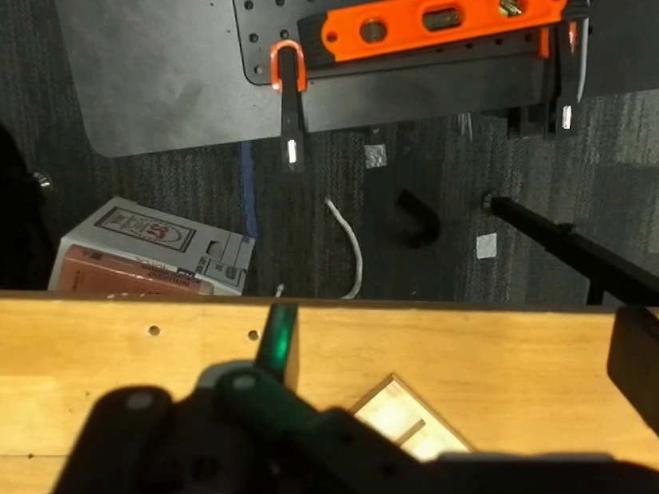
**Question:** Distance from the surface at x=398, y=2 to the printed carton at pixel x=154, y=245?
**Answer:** 0.88 metres

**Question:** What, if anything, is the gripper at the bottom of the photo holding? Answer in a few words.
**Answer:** Nothing that can be seen

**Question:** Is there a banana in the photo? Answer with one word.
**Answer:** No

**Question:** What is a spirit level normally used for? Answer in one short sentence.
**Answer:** It is used to check whether a surface is level or upright.

